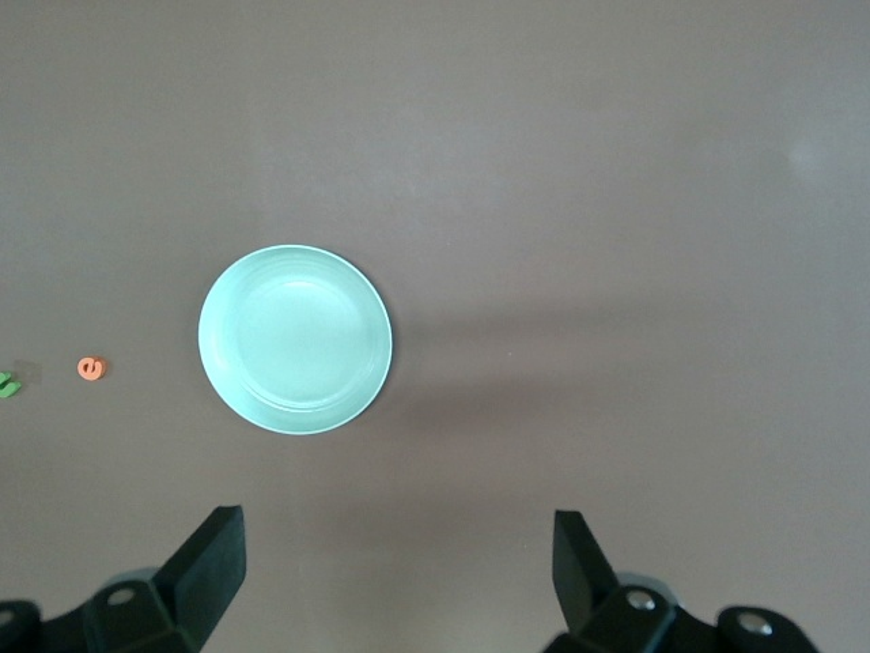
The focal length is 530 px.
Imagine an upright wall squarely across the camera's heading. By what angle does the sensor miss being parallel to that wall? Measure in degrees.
Roughly 81°.
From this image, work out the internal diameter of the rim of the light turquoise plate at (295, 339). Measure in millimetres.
Roughly 186 mm.
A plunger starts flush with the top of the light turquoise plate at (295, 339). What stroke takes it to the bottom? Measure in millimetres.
Roughly 22 mm.
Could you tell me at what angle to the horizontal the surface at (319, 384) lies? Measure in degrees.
Roughly 2°.
